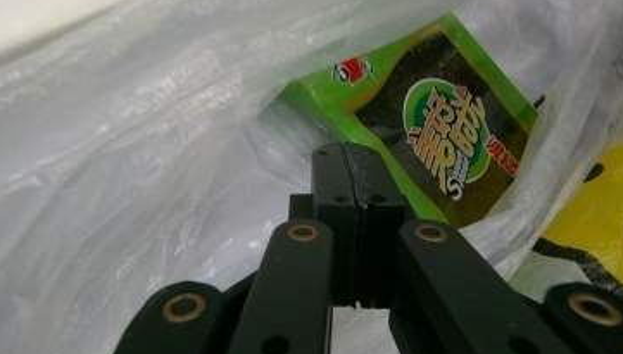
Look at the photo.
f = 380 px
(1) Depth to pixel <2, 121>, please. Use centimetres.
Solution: About 10cm.
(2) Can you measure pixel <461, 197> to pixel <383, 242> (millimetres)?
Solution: They're about 91mm apart.
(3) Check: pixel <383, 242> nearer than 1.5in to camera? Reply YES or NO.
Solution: NO
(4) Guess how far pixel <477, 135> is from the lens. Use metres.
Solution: 0.18m, roughly.
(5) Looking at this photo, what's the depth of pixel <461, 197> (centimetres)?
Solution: Its depth is about 16cm.
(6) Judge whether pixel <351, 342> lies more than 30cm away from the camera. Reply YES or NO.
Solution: NO
